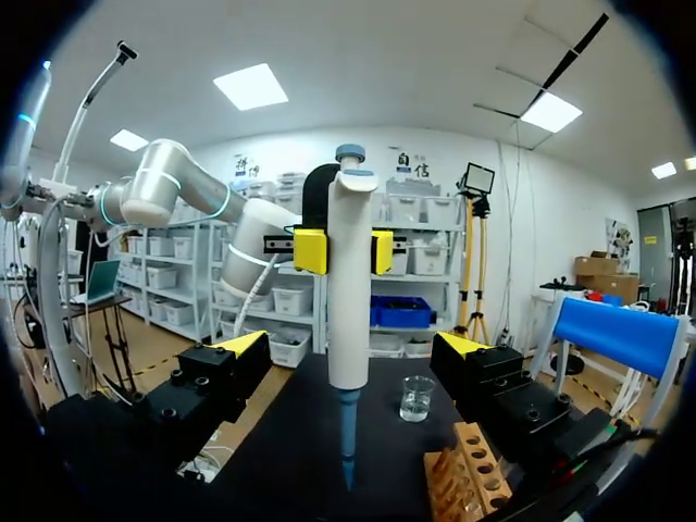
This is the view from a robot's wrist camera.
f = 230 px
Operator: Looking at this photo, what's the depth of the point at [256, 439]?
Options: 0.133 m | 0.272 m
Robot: 0.272 m
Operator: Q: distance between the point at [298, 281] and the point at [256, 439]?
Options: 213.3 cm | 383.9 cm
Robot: 213.3 cm
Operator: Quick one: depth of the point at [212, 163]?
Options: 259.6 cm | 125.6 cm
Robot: 259.6 cm
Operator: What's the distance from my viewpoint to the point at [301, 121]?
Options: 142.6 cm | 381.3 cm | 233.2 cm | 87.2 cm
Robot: 233.2 cm
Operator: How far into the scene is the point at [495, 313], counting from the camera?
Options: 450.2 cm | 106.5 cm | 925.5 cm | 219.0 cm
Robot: 219.0 cm
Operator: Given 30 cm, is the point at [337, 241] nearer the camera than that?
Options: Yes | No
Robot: Yes
